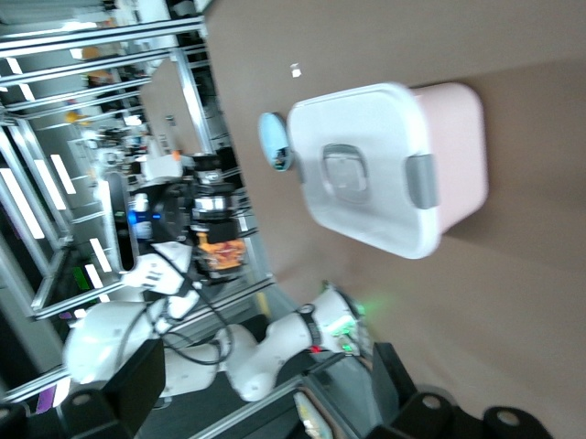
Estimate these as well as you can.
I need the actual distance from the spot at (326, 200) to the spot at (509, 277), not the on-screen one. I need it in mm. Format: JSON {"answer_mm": 314}
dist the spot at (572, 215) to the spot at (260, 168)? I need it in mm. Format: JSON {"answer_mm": 1056}
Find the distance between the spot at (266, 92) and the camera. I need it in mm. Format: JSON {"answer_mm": 1072}
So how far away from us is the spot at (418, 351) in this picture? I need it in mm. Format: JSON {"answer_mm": 830}
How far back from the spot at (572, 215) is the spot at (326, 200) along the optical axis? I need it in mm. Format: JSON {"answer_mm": 212}
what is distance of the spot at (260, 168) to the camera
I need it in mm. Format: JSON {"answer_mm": 1353}
